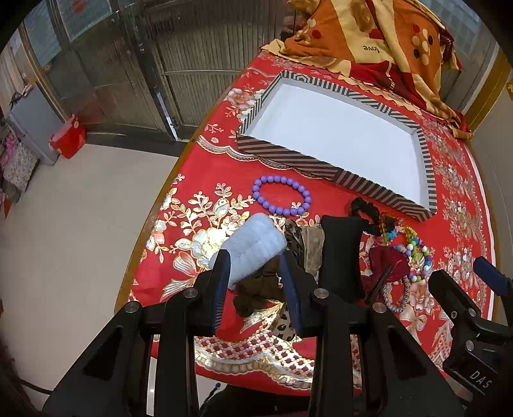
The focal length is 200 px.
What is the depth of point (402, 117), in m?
0.299
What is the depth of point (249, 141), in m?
0.261
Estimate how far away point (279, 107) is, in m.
0.333
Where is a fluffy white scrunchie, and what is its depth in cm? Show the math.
Pixel: (257, 241)
Opposite edges: (234, 232), (260, 267)
Span in the image = sqrt((260 - 234)**2 + (267 - 232)**2) = 44 px
Actual span ~ 4.5 cm
Depth = focal length * actual span / span in the image = 200 * 4.5 / 44 = 20.5 cm
